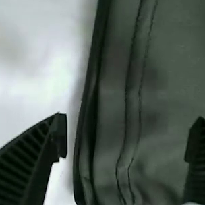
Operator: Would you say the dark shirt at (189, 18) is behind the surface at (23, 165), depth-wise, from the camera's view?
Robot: Yes.
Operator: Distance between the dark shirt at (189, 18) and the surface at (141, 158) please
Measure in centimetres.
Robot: 6.9 cm.
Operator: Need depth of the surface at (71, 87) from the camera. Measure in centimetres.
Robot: 13.7 cm.
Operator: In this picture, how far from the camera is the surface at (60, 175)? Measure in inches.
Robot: 6.3 in.
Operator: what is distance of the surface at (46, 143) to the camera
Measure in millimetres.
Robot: 111 mm.
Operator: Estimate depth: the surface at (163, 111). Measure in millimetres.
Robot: 141 mm.
